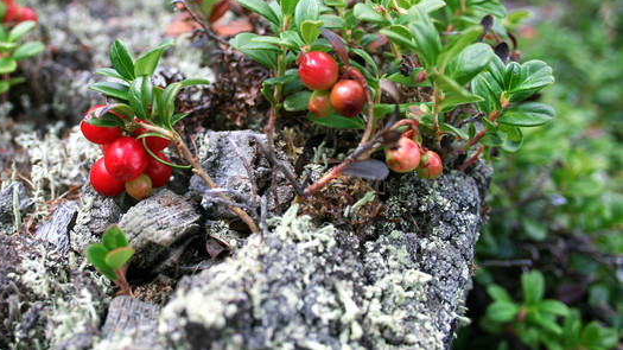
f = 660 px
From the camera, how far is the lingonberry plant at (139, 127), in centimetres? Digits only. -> 13
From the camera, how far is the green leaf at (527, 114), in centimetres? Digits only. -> 13
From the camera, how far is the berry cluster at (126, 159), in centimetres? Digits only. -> 13
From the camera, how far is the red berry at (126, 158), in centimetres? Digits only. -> 13
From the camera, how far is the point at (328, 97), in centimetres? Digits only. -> 12
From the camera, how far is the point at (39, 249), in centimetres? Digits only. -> 13
